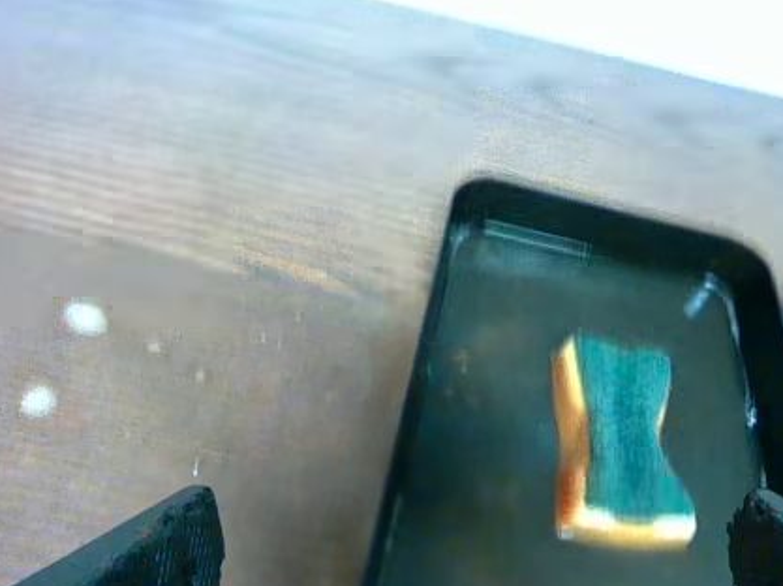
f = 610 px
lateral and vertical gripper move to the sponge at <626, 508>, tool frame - right: 6 centimetres, down: 11 centimetres
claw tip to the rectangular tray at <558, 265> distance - 28 centimetres
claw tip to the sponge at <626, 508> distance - 17 centimetres
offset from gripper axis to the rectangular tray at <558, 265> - right: 5 centimetres, down: 7 centimetres
